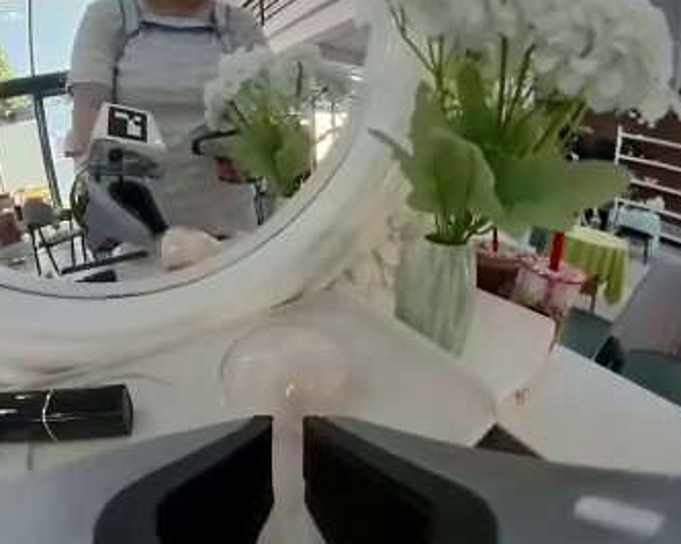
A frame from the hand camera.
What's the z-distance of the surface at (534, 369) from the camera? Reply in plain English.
Roughly 0.295 m.
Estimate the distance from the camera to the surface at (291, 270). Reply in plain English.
The depth is 0.214 m.
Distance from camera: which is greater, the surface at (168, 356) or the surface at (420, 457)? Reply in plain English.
Farther: the surface at (168, 356)
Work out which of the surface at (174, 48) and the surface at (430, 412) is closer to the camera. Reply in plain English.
Closer: the surface at (430, 412)
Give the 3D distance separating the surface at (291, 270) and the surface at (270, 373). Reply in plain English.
Roughly 0.078 m in a straight line.
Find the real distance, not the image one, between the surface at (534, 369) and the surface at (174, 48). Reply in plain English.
Estimated: 0.782 m.
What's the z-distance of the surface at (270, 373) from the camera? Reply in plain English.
The camera is 0.161 m from the surface at (270, 373).
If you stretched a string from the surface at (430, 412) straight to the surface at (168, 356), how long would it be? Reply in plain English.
Roughly 0.147 m.
